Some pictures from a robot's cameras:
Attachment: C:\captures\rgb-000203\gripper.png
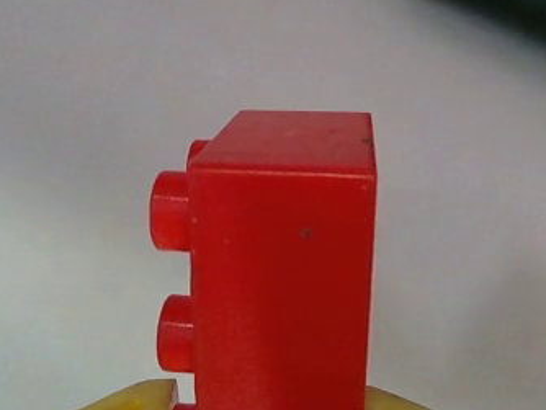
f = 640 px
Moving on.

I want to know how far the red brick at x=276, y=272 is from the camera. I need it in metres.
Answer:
0.072 metres
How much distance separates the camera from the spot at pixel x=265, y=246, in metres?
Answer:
0.071 metres
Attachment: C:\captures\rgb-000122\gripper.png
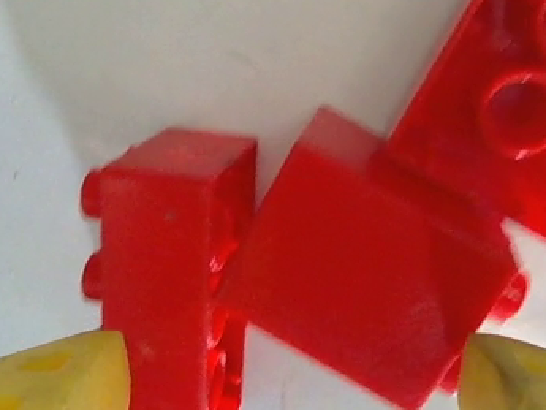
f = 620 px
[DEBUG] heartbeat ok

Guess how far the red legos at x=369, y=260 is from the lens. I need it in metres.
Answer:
0.099 metres
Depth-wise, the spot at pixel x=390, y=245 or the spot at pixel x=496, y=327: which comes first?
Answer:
The spot at pixel x=390, y=245
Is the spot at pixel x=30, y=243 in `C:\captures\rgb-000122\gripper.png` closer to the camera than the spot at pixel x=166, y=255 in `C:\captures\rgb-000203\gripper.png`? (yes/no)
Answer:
Yes
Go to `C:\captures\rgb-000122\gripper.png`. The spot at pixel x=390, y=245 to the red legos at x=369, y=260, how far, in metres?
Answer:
0.004 metres
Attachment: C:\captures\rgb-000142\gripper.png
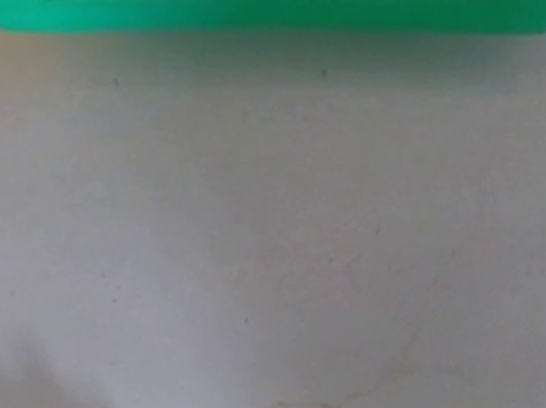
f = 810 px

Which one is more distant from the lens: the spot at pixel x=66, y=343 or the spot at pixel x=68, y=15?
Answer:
The spot at pixel x=66, y=343
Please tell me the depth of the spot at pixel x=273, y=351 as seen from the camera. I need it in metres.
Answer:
0.195 metres
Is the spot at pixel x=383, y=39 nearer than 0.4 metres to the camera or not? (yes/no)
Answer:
Yes
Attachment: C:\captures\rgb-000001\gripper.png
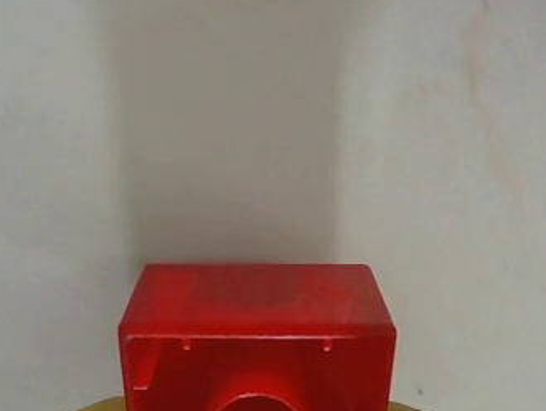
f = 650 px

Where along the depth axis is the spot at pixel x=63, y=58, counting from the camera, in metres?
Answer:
0.098 metres
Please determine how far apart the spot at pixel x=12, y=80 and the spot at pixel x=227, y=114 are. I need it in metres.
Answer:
0.034 metres
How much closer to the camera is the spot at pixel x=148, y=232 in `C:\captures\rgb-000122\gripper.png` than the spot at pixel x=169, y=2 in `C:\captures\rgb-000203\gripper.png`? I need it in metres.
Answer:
0.157 metres
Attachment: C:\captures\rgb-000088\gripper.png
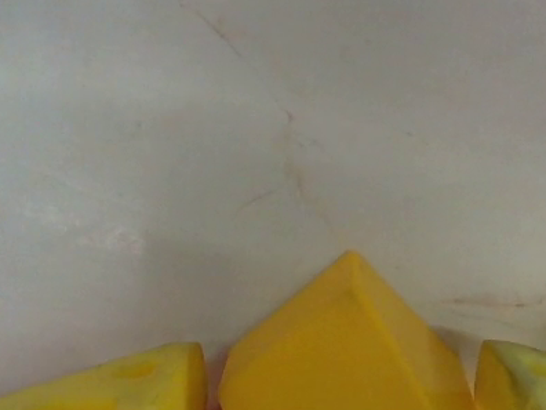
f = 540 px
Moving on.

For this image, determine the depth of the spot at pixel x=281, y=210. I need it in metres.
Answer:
0.095 metres
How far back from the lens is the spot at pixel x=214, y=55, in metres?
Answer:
0.087 metres
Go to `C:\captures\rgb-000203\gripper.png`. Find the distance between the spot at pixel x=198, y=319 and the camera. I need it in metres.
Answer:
0.075 metres
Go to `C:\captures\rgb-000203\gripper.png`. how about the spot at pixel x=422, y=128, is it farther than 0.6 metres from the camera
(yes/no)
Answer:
No
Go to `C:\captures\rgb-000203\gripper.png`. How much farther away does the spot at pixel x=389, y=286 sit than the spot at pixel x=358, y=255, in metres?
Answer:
0.167 metres
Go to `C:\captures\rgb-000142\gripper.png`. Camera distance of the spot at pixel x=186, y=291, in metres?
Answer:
0.201 metres
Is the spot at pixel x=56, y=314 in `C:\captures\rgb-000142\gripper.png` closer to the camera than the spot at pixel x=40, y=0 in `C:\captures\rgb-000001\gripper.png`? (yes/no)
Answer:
No
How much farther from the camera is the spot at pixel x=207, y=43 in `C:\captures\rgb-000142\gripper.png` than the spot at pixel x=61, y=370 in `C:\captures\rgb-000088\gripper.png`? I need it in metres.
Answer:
0.094 metres
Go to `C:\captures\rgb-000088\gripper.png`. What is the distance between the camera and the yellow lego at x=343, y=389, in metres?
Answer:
0.079 metres
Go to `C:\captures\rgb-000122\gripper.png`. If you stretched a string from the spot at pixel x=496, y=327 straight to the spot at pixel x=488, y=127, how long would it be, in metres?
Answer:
0.050 metres
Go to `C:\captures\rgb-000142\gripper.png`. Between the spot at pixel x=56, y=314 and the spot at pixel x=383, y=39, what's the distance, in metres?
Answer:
0.107 metres
